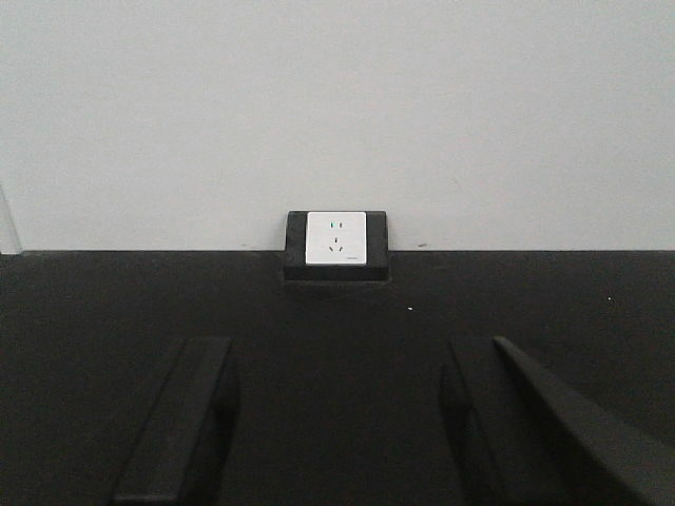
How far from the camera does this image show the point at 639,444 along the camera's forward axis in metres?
0.076

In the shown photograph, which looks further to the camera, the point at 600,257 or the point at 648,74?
the point at 600,257

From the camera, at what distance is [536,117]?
706 mm

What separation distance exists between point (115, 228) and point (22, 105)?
20.8 cm

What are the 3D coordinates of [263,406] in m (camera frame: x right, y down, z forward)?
(-0.076, 0.174, 0.530)

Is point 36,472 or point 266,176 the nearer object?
point 36,472

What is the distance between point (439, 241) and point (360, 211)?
13.3cm

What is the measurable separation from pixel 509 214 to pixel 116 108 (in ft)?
1.897

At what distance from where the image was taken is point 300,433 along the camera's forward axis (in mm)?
499

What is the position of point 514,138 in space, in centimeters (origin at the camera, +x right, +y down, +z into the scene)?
(24.2, -13.4, 72.0)

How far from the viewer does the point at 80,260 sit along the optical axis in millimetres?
790

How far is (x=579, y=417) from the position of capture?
0.272 ft

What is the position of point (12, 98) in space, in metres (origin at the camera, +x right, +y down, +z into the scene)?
(-0.444, -0.187, 0.715)

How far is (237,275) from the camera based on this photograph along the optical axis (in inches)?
29.45

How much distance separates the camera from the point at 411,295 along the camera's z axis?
696mm

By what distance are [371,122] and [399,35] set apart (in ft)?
0.382

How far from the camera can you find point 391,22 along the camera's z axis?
0.656 m

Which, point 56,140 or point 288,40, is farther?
point 56,140

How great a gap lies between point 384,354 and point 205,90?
1.373 ft

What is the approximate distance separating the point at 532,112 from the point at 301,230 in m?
0.354

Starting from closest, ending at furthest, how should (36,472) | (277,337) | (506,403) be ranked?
1. (506,403)
2. (36,472)
3. (277,337)

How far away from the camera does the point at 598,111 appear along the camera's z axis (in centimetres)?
70.0

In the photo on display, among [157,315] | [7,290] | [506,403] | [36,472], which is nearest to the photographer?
[506,403]
